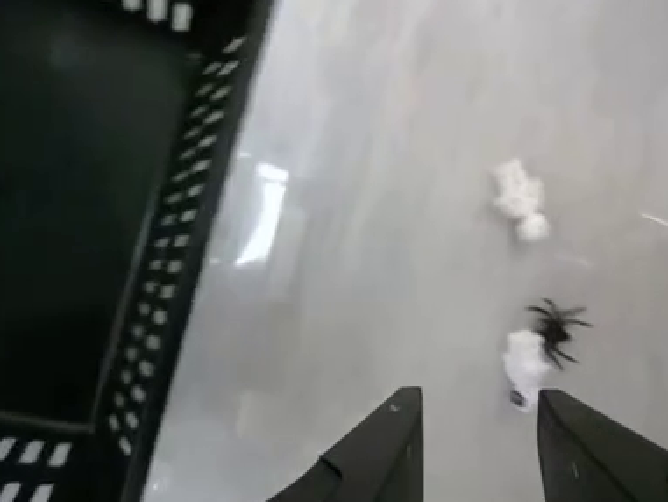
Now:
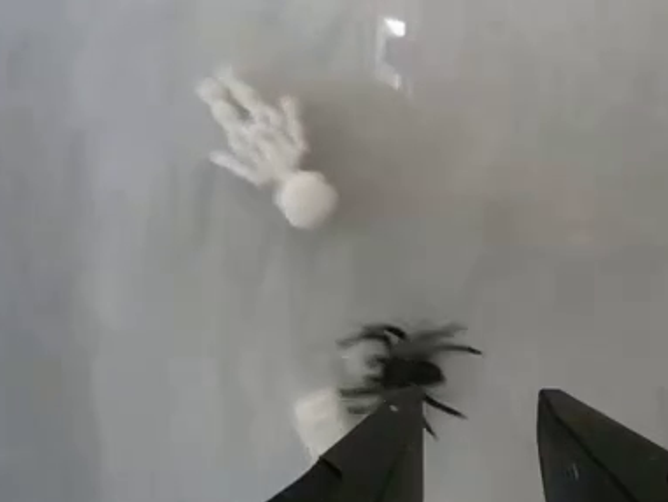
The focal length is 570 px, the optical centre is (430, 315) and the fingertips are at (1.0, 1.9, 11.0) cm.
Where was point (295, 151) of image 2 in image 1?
[537, 204]
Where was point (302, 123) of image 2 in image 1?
[543, 191]
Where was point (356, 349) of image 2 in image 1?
[532, 313]
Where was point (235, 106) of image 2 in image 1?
[516, 179]
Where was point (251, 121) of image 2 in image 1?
[520, 187]
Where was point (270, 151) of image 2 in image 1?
[526, 202]
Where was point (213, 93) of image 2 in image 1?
[506, 171]
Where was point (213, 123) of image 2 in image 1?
[497, 185]
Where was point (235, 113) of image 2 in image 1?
[515, 182]
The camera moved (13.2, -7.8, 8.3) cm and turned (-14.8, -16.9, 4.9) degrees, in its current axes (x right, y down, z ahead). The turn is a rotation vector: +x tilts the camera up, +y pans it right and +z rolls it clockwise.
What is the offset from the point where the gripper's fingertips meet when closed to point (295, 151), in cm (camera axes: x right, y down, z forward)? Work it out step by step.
Match in image 1: (537, 204)
Lens distortion: small
Without the rotation = (537, 204) rotated by (14.8, 16.9, -4.9) degrees = (729, -4)
Shift in x = 729 - 295 = 434 px
Pixels from centre = 729 - 430 = 299 px
Depth = (focal length * move right - pixels from centre * move ahead) / shift = (570 * 13.2 - 299 * 8.3) / 434 = (7524 - 2481.7) / 434 = 5042.3 / 434 = 11.6 cm
Right of the camera = (x - centre x) * depth / focal length = (295 - 430) * 11.6 / 570 = -2.7 cm
Down from the camera = (y - centre y) * depth / focal length = (151 - 315) * 11.6 / 570 = -3.3 cm
From the fingertips = (right, down, depth) - fingertips = (-2.7, -3.3, 11.6) - (1.0, 1.9, 11.0) = (-3.7, -5.2, 0.6) cm
Would closing now pinch that exact spot? no
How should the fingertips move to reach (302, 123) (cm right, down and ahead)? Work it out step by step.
Match in image 1: (543, 191)
Lens distortion: small
Without the rotation = (543, 191) rotated by (14.8, 16.9, -4.9) degrees = (738, -23)
Shift in x = 738 - 302 = 436 px
Pixels from centre = 738 - 430 = 308 px
Depth = (focal length * move right - pixels from centre * move ahead) / shift = (570 * 13.2 - 308 * 8.3) / 436 = (7524 - 2556.4) / 436 = 4967.6 / 436 = 11.4 cm
Right of the camera = (x - centre x) * depth / focal length = (302 - 430) * 11.4 / 570 = -2.6 cm
Down from the camera = (y - centre y) * depth / focal length = (123 - 315) * 11.4 / 570 = -3.8 cm
From the fingertips = (right, down, depth) - fingertips = (-2.6, -3.8, 11.4) - (1.0, 1.9, 11.0) = (-3.6, -5.7, 0.4) cm
Would closing now pinch that exact spot? no
